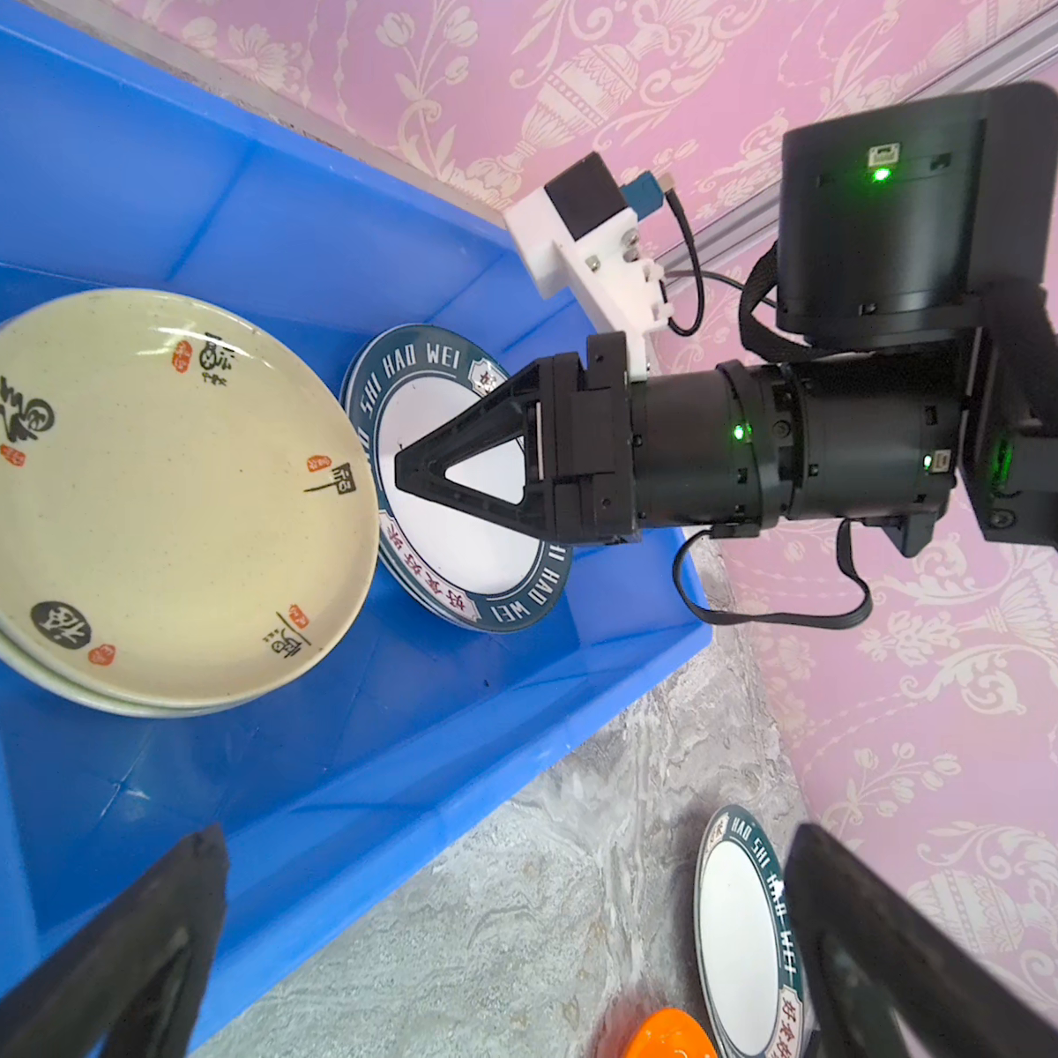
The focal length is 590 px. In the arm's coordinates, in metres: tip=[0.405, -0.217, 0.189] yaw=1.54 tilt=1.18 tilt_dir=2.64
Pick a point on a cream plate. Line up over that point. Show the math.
Cream plate: at (168, 497)
Spot straight below the gripper: (117, 869)
Gap right in the picture: about -0.020 m, ignoring height (the point only appears right of the landing spot because of the viewpoint)
Gap up in the picture: about 0.118 m
Picture right, in the arm's axes = (cos(yaw), sin(yaw)) = (cos(1.54), sin(1.54)) = (0.031, 1.000)
Picture up, in the arm's axes = (-sin(yaw), cos(yaw)) = (-1.000, 0.031)
Move = gap right * picture right + gap up * picture up = -0.020 * (0.031, 1.000) + 0.118 * (-1.000, 0.031) = (-0.119, -0.016) m
Target = tip + move = (0.405, -0.217) + (-0.119, -0.016) = (0.286, -0.233) m
Distance to move = sqrt((-0.119)^2 + (-0.016)^2) = 0.120 m
Lined up to begin with (within 0.02 m)? 0.120 >= 0.02, so no
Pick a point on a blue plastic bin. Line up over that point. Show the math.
Blue plastic bin: at (21, 170)
Spot straight below the gripper: (117, 869)
Gap right in the picture: about -0.097 m
Gap up in the picture: about 0.182 m
Picture right, in the arm's axes = (cos(yaw), sin(yaw)) = (cos(1.54), sin(1.54)) = (0.031, 1.000)
Picture up, in the arm's axes = (-sin(yaw), cos(yaw)) = (-1.000, 0.031)
Move = gap right * picture right + gap up * picture up = -0.097 * (0.031, 1.000) + 0.182 * (-1.000, 0.031) = (-0.185, -0.091) m
Target = tip + move = (0.405, -0.217) + (-0.185, -0.091) = (0.220, -0.308) m
Distance to move = sqrt((-0.185)^2 + (-0.091)^2) = 0.206 m
Lined up to begin with (within 0.02 m)? 0.206 >= 0.02, so no
